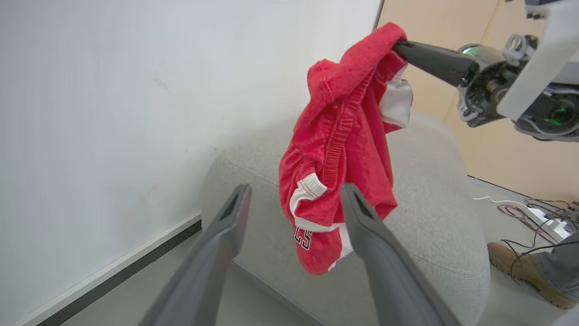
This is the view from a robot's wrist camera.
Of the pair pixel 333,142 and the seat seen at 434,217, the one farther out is the seat seen at 434,217.
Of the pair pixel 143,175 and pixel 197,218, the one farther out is pixel 197,218.
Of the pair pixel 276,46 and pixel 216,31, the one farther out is pixel 276,46.
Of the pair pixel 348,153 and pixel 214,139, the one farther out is pixel 214,139.
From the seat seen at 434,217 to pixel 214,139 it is 547 mm.
